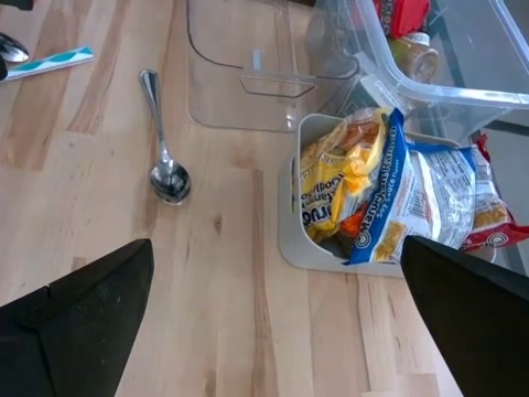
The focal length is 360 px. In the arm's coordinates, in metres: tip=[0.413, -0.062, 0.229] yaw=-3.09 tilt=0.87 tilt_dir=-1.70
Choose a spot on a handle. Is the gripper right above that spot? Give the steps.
Handle: pixel (51, 61)
Where the gripper would land: (208, 341)
Offset right in the image ≈ -0.186 m
Offset up in the image ≈ 0.273 m
Image right, in the arm's axes = (cos(yaw), sin(yaw)) = (cos(-3.09), sin(-3.09)) = (-0.999, -0.052)
Image up, in the arm's axes = (-sin(yaw), cos(yaw)) = (0.052, -0.999)
Move = offset right * image right + offset up * image up = -0.186 * (-0.999, -0.052) + 0.273 * (0.052, -0.999) = (0.200, -0.263) m
New position = tip + move = (0.413, -0.062) + (0.200, -0.263) = (0.613, -0.325) m
Distance to move = sqrt(0.200^2 + (-0.263)^2) = 0.330 m
Lined up (within 0.02 m)? 0.330 >= 0.02, so no
